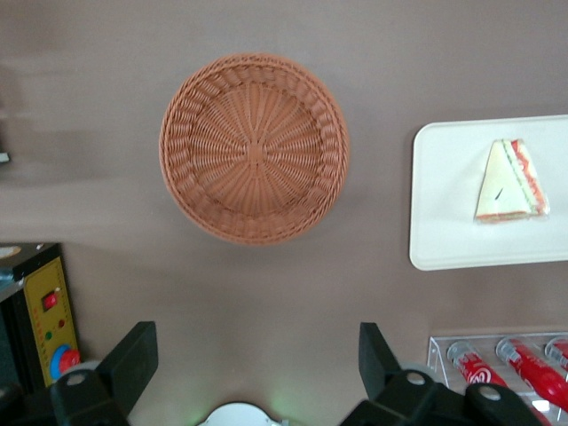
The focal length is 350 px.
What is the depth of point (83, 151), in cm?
57.7
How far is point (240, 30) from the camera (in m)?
0.54
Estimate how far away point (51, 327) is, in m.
0.58
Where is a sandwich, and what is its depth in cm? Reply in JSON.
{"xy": [510, 181], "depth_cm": 60.4}
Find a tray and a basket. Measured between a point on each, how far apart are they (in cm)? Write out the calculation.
Tray: at (445, 203), depth ≈ 61.3 cm
Basket: at (255, 146), depth ≈ 57.1 cm
Offset in the image plane ≈ 34.8 cm
Depth offset = 61.3 - 57.1 = 4.2 cm
Total distance = sqrt(offset in the image plane^2 + depth offset^2) = sqrt(34.8^2 + 4.2^2) = 35.1 cm
